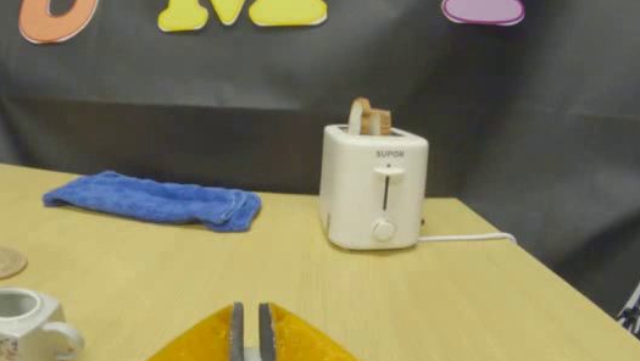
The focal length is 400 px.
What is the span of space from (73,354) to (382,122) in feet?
1.581

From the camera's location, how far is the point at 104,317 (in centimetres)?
28.9

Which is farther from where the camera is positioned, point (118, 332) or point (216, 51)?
point (216, 51)

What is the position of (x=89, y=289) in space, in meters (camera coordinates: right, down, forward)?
(-0.227, 0.135, 0.332)

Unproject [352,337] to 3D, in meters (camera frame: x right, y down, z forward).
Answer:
(0.032, 0.151, 0.306)

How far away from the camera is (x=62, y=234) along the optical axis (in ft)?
1.476

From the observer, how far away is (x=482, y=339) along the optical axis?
0.957 feet

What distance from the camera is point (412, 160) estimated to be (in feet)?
1.532

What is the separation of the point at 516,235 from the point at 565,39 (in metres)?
0.411

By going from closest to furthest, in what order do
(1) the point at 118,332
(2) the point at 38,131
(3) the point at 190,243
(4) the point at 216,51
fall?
(1) the point at 118,332, (3) the point at 190,243, (4) the point at 216,51, (2) the point at 38,131

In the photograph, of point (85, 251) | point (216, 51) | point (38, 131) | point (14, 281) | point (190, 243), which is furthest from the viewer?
point (38, 131)

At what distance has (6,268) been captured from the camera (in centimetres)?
31.5

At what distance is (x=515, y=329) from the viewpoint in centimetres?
30.0

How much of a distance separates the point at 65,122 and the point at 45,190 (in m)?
0.241

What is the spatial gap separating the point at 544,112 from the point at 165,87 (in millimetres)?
733

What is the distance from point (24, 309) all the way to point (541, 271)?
0.526 metres

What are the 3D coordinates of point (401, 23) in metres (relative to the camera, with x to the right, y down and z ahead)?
(0.149, -0.296, 0.606)

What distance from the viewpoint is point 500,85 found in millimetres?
607

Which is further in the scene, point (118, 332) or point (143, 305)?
point (143, 305)

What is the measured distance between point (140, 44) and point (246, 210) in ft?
1.538

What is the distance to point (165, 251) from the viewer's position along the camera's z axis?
0.455 m

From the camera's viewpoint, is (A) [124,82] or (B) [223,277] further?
(A) [124,82]

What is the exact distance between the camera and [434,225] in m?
0.596
